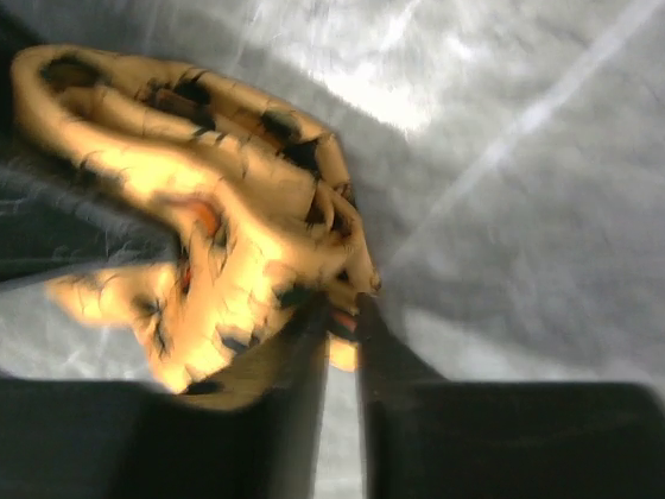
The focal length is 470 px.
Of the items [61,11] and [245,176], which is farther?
[61,11]

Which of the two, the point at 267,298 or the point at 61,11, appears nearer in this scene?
the point at 267,298

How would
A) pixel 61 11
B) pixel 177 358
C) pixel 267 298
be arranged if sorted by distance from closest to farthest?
pixel 267 298 → pixel 177 358 → pixel 61 11

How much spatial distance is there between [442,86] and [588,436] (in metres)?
0.103

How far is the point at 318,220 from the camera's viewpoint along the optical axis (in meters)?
0.122

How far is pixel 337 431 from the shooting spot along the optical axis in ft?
0.680

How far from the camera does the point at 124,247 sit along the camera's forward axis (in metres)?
0.129

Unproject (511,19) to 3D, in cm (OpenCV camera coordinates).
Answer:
(4.1, -5.3, 10.4)

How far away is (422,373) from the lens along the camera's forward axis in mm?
83

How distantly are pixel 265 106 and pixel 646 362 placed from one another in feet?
0.439

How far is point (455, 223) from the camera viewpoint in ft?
0.441

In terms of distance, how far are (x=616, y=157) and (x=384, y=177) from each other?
6.0cm

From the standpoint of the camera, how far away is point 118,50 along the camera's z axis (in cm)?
15.4

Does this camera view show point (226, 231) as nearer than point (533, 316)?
Yes

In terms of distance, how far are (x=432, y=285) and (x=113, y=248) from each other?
3.70 inches

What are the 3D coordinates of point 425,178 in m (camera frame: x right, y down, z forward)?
(0.027, -0.020, 0.131)

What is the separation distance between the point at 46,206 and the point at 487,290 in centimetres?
12.2

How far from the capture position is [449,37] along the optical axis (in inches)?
4.37

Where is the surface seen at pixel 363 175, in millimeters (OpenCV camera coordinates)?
(9, -22, 139)

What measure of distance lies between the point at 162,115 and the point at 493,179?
87mm

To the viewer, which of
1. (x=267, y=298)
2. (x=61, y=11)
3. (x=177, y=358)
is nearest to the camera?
(x=267, y=298)

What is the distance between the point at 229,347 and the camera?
12.4 centimetres

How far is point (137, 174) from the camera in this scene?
116 millimetres
